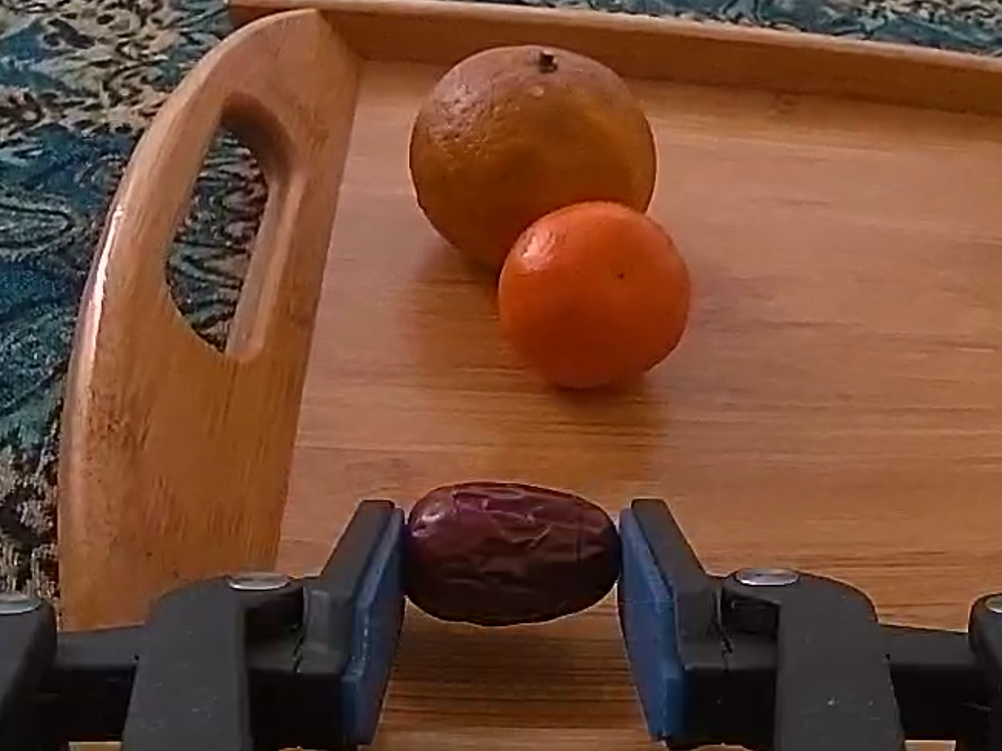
If a hook dragged the wooden tray near <988, 514> horizontally until it lined up with the picture's centre, would it move right or left?
Answer: left
Suppose a depth sensor's output is colored so far things are bright and near things are dark. Which of the small orange near <596, 294> or the dark red date shows up brighter?
Answer: the small orange
Were the two exactly the same model, which would appear tinier in this gripper's view, the small orange near <596, 294> or the dark red date?
Answer: the small orange
